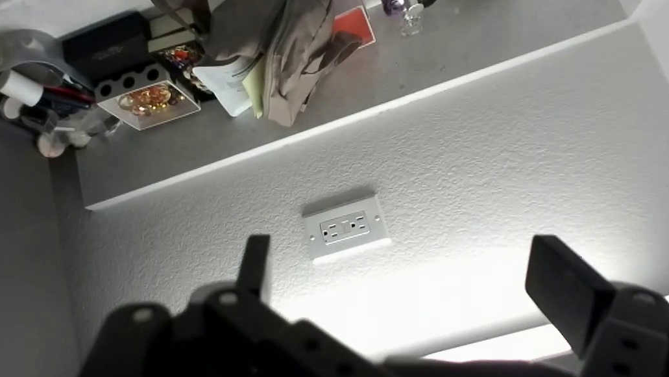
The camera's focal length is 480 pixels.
### Can you tell if the wall at (x=442, y=158) is more than 46 inches away from the camera? Write 1 for yes and 0 for no.
0

### How far is the outlet at (x=346, y=226) from me, looking through this camera? Reply in plain English.
Seen from the camera, the outlet at (x=346, y=226) lies at a depth of 25.9 inches.

### Checking: how far is the surface at (x=257, y=134) from my camera right now? Reply in plain English.
In this image, the depth of the surface at (x=257, y=134) is roughly 27.1 inches.

### Depth to the surface at (x=571, y=123), please. Reply in plain English.
The distance between the lens and the surface at (x=571, y=123) is 25.9 inches.

### Could you work out the distance between the surface at (x=452, y=133) and the wall at (x=442, y=158)? Reply in plain English.
Measured point to point, the surface at (x=452, y=133) and the wall at (x=442, y=158) are 1.5 inches apart.

### Can you tell how far the surface at (x=362, y=305) is from the camera? Reply in plain English.
The z-distance from the camera to the surface at (x=362, y=305) is 25.0 inches.

### The surface at (x=36, y=286) is less than 60 inches from camera, true? Write 1 for yes and 0 for no.
1

### need distance the outlet at (x=346, y=226) to the surface at (x=307, y=151)
Reply in plain English.
A string stretched from the outlet at (x=346, y=226) to the surface at (x=307, y=151) would measure 4.8 inches.

